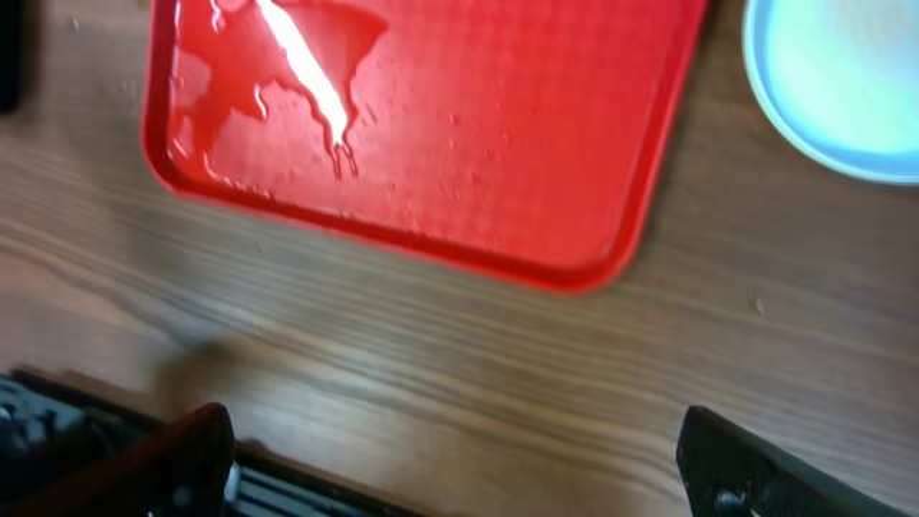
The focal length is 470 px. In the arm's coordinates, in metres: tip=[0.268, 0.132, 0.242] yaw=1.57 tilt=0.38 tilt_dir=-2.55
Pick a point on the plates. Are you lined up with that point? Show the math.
Plates: at (842, 79)
Where the gripper would land: (532, 264)
Error right in the image ≈ 0.184 m
Error up in the image ≈ 0.120 m
Image right, in the arm's axes = (cos(yaw), sin(yaw)) = (cos(1.57), sin(1.57)) = (0.001, 1.000)
Image up, in the arm's axes = (-sin(yaw), cos(yaw)) = (-1.000, 0.001)
Move = error right * image right + error up * image up = 0.184 * (0.001, 1.000) + 0.120 * (-1.000, 0.001) = (-0.120, 0.184) m
Goal = tip + move = (0.268, 0.132) + (-0.120, 0.184) = (0.148, 0.316) m
Length of the move = sqrt((-0.120)^2 + 0.184^2) = 0.220 m
Lined up (within 0.02 m)? 0.220 >= 0.02, so no
